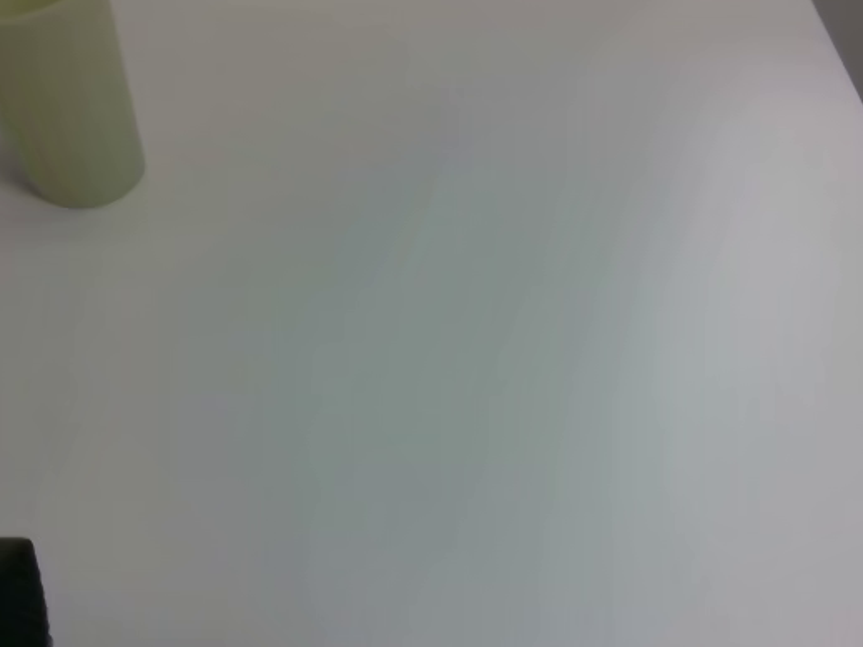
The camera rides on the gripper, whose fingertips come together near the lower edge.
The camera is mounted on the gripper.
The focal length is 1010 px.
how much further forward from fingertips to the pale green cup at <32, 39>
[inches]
10.1 in.
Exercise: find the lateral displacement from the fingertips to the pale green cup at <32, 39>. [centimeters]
Left by 13.0 cm.
